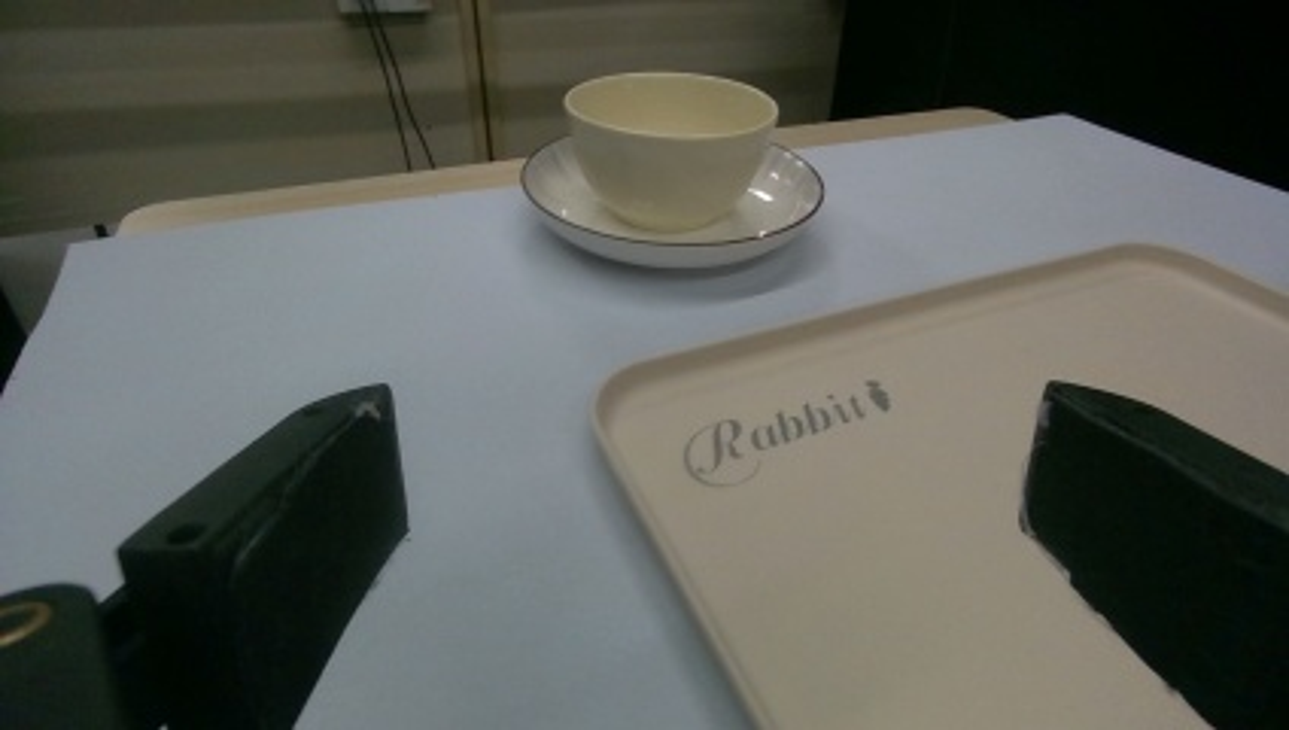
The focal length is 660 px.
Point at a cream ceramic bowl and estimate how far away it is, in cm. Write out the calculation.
Location: (646, 162)
Edge pixels: (576, 152), (764, 152)
Size in the image = 764 - 576 = 188 px
Physical size ~ 10.2 cm
Distance = focal length * physical size / size in the image = 660 * 10.2 / 188 = 35.8 cm
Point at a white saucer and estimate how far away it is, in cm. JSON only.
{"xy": [776, 208], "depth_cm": 41.1}
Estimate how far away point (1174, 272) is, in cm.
38.8
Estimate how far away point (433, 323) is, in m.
0.33
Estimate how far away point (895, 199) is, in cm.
46.2
